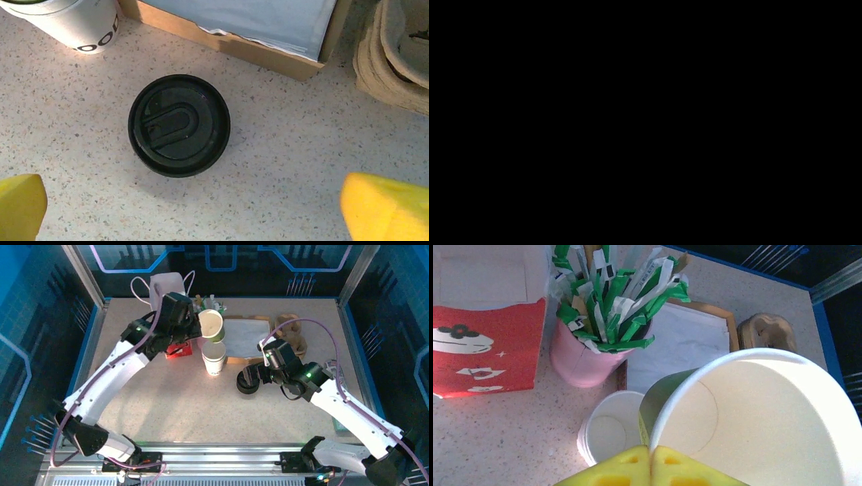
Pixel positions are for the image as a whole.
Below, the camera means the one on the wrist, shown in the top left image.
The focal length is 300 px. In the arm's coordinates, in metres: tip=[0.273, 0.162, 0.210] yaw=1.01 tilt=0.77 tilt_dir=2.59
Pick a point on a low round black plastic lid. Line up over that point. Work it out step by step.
Low round black plastic lid: pixel (180, 125)
Spot straight below the gripper: (194, 179)
Offset right in the image ≈ -0.011 m
Offset up in the image ≈ 0.044 m
Image right, in the arm's axes = (cos(yaw), sin(yaw)) = (cos(1.01), sin(1.01)) = (0.532, 0.847)
Image up, in the arm's axes = (-sin(yaw), cos(yaw)) = (-0.847, 0.532)
Move = offset right × image right + offset up × image up = -0.011 × (0.532, 0.847) + 0.044 × (-0.847, 0.532) = (-0.043, 0.014) m
Goal = tip + move = (0.273, 0.162) + (-0.043, 0.014) = (0.230, 0.176) m
Length of the move = √((-0.043)² + 0.014²) = 0.045 m
Lined up to begin with (within 0.02 m)? 0.045 ≥ 0.02, so no
